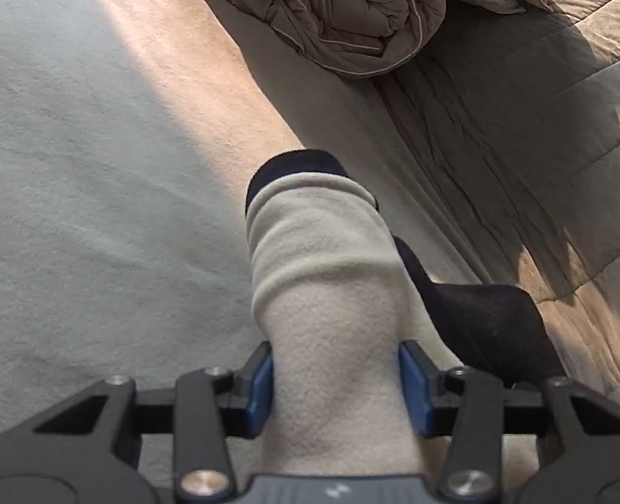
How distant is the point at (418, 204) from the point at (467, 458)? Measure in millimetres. 478
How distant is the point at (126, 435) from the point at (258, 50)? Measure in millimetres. 532
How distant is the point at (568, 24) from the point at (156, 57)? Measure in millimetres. 725
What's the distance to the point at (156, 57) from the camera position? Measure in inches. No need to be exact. 13
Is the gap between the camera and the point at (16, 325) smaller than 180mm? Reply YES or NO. YES.
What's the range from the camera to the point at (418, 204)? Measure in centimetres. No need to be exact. 52
